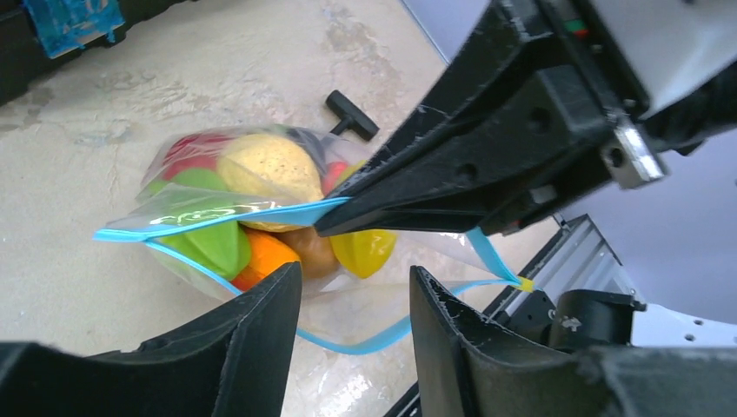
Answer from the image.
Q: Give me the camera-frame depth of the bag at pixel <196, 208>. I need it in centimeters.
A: Approximately 19.6 cm
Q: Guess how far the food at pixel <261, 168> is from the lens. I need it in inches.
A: Approximately 10.3 in
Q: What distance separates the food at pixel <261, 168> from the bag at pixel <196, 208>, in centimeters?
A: Approximately 7.4 cm
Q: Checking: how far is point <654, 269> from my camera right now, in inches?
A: Approximately 22.6 in
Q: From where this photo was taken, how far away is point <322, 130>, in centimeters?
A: Approximately 44.7 cm
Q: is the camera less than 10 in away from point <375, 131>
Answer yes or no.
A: No
